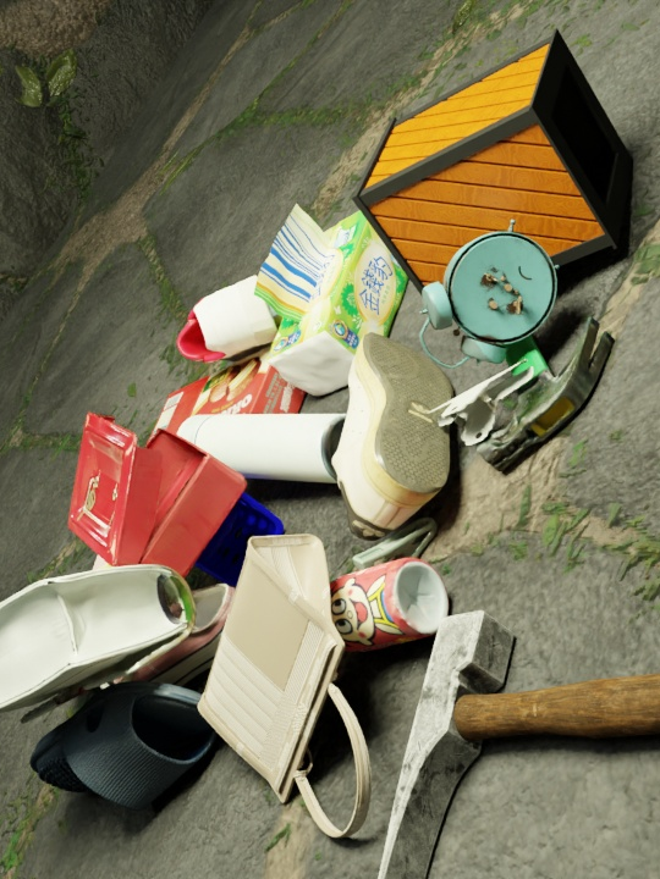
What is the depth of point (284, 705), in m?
0.794
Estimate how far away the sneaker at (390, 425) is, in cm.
98.4
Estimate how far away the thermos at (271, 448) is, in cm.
111.4
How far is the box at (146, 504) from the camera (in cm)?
106.3
